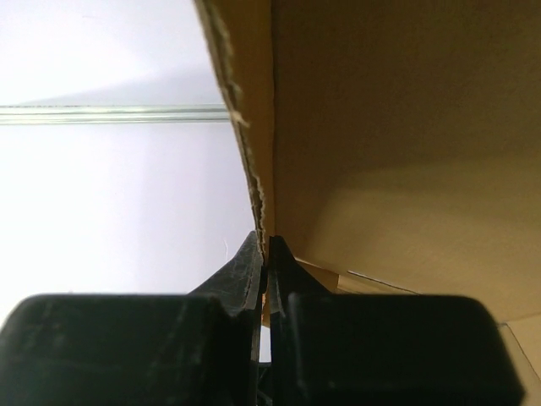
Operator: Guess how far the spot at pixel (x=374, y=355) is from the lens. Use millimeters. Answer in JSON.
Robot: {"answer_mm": 31}
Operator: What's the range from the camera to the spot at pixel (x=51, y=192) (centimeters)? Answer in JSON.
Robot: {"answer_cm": 72.2}
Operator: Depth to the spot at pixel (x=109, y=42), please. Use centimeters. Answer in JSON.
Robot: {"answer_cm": 55.0}
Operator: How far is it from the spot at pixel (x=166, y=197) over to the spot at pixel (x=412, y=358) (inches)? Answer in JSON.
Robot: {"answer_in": 28.5}
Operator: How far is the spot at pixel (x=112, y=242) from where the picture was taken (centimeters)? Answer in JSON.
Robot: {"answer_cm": 69.5}
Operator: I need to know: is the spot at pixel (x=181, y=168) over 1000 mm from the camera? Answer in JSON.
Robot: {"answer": false}
